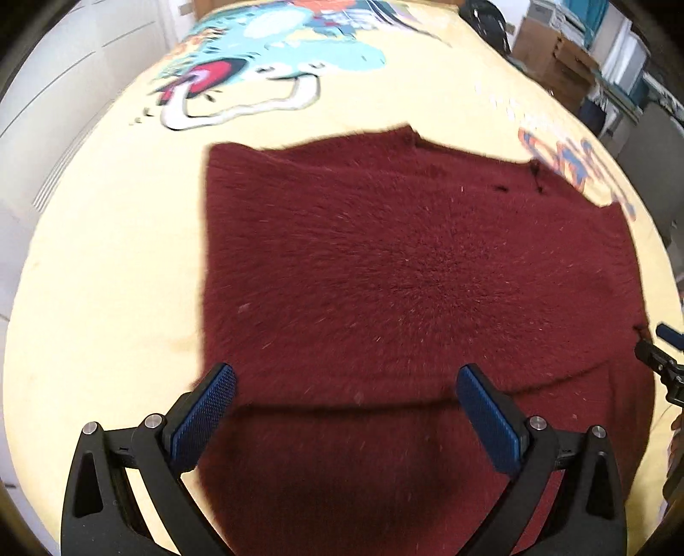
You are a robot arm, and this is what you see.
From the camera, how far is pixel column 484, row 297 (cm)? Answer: 16.6 centimetres
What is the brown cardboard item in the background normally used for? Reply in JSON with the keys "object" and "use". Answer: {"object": "cardboard box", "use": "storing or carrying things"}
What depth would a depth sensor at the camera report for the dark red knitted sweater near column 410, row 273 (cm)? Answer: 16.7 centimetres
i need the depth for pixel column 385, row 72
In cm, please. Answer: 33.0 centimetres
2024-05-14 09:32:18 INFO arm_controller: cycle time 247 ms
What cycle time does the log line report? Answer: The log line reports a cycle time of 247 ms.
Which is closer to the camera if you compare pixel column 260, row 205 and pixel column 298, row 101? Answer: pixel column 260, row 205
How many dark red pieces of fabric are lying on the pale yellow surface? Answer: Just one
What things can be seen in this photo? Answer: A dark red piece of fabric lies on a pale yellow surface with cartoon prints, with black and blue gripper fingers in front and a cardboard box and other clutter behind.
